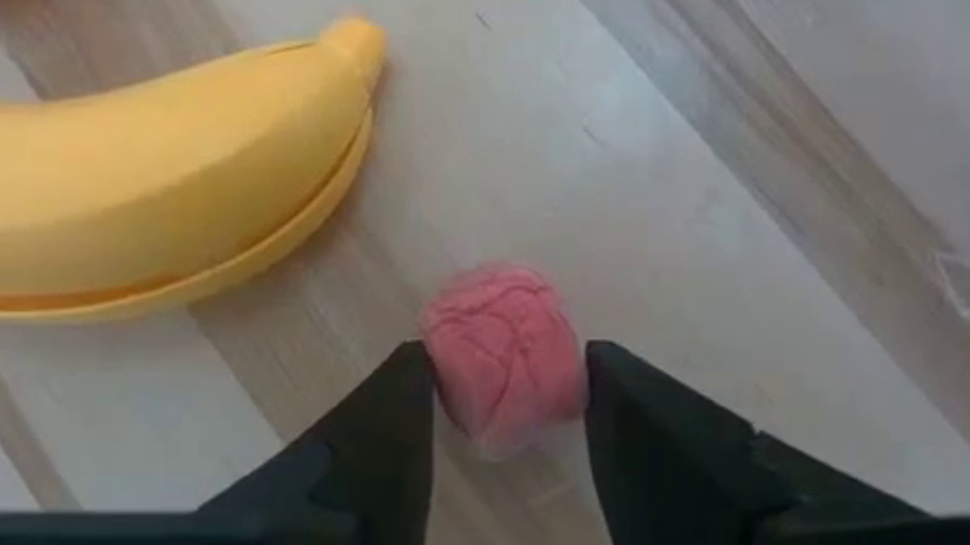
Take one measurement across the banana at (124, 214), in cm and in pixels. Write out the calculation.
Actual span: about 3.0 cm
Opposite edges: (101, 93), (138, 288)
Span in the image = sqrt((138 - 101)^2 + (288 - 93)^2) = 198 px
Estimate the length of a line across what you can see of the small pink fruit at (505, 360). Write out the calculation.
Actual span: about 2.7 cm
Opposite edges: (465, 271), (538, 432)
Span in the image = sqrt((538 - 465)^2 + (432 - 271)^2) = 177 px
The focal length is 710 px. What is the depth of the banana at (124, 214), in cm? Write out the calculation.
Depth = focal length * actual span / span in the image = 710 * 3.0 / 198 = 10.8 cm
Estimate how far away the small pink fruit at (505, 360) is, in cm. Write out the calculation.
Depth = focal length * actual span / span in the image = 710 * 2.7 / 177 = 10.8 cm
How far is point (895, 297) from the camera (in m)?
0.117
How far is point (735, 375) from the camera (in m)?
0.119
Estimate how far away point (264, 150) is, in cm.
10.2
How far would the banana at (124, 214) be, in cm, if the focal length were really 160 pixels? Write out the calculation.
Depth = focal length * actual span / span in the image = 160 * 3.0 / 198 = 2.4 cm
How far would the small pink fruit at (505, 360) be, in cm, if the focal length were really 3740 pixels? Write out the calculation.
Depth = focal length * actual span / span in the image = 3740 * 2.7 / 177 = 57.1 cm
